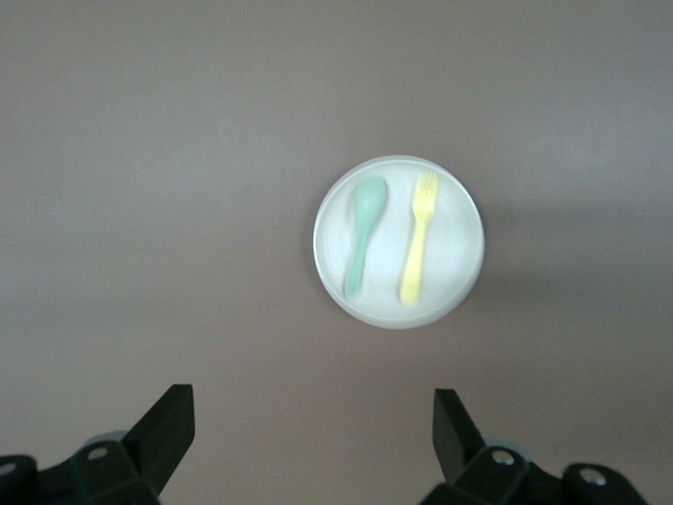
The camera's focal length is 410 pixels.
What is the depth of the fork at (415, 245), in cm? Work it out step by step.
Physical size ≈ 16.4 cm
Opposite edges: (405, 304), (429, 171)
Apparent size = √((429 - 405)² + (304 - 171)²) = 135 px
Depth = focal length × physical size / apparent size = 410 × 16.4 / 135 = 49.8 cm
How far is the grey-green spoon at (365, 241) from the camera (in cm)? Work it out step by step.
Physical size ≈ 14.1 cm
Opposite edges: (359, 291), (373, 177)
Apparent size = √((373 - 359)² + (291 - 177)²) = 115 px
Depth = focal length × physical size / apparent size = 410 × 14.1 / 115 = 50.3 cm
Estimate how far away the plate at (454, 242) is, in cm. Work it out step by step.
Physical size ≈ 21.3 cm
Opposite edges: (399, 156), (399, 328)
Apparent size = 328 - 156 = 172 px
Depth = focal length × physical size / apparent size = 410 × 21.3 / 172 = 50.8 cm
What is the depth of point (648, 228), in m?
0.48
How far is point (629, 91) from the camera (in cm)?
46.1
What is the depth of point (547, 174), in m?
0.48
